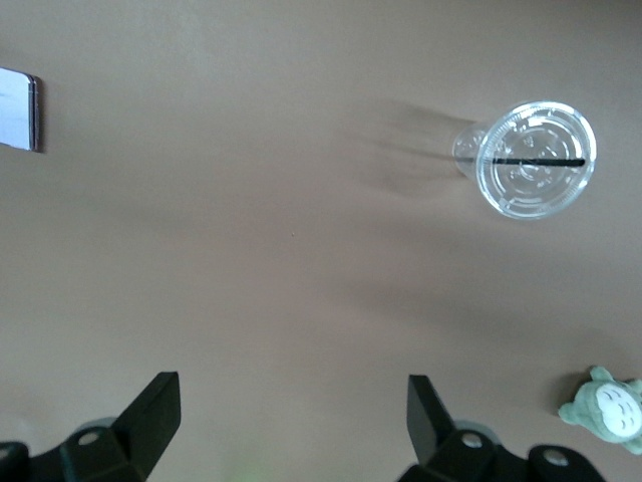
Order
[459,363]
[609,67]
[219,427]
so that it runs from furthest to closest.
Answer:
1. [219,427]
2. [459,363]
3. [609,67]

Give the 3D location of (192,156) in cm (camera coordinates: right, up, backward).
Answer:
(-16.0, 10.5, -47.1)

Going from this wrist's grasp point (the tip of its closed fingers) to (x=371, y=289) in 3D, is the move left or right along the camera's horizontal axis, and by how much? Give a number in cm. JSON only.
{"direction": "right", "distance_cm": 7.5}

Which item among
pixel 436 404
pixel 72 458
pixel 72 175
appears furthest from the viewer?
pixel 72 175

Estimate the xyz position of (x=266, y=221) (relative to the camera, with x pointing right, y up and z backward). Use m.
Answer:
(-0.073, 0.027, -0.493)

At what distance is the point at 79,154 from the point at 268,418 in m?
0.449

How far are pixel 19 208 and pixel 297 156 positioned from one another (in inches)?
14.51

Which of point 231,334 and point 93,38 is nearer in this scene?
point 93,38

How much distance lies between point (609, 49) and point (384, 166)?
0.893 feet

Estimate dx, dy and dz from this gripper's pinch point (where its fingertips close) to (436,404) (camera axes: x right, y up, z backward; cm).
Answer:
(4.7, 0.8, 4.0)

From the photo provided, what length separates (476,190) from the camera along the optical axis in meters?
0.474

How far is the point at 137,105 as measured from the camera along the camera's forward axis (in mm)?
455

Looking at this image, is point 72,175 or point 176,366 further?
point 176,366

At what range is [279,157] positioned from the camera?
18.44 inches

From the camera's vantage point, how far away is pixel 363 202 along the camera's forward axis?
483mm

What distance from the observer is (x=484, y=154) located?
12.95 inches

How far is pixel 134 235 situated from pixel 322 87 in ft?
0.995

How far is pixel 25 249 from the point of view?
0.516 meters

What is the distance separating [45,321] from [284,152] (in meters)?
0.422

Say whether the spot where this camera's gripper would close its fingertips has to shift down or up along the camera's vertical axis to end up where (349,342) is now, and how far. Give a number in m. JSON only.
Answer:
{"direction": "down", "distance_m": 0.081}

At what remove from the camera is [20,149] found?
0.474 meters

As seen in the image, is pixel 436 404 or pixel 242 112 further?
pixel 242 112

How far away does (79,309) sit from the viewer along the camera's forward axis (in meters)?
0.541

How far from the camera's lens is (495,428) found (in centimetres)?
58.2

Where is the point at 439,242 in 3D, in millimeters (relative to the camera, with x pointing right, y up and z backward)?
(148, 0, -496)

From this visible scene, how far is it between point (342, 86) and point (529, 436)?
1.879 feet

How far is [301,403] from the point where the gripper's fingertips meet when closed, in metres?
0.452
